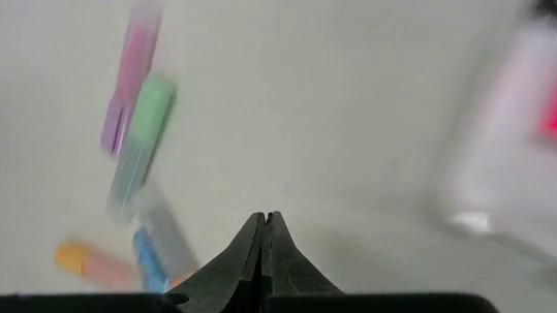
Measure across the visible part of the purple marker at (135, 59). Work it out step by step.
True size ≈ 12.2 cm
Opposite edges: (112, 155), (150, 0)
Size in pixels = sqrt((150 - 112)^2 + (155 - 0)^2) = 160 px
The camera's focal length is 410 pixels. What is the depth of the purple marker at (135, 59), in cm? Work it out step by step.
Distance = focal length * true size / size in pixels = 410 * 12.2 / 160 = 31.3 cm
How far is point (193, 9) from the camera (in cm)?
27.1
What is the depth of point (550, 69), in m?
0.16
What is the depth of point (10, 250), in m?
0.44
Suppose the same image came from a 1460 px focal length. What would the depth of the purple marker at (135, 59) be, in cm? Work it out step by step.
Distance = focal length * true size / size in pixels = 1460 * 12.2 / 160 = 111.3 cm
